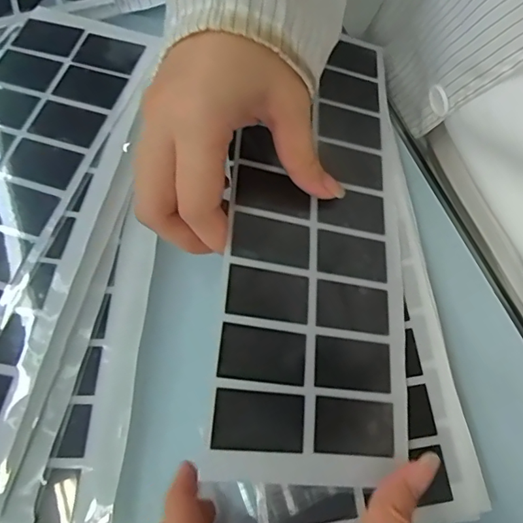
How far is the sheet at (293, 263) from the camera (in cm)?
25.8
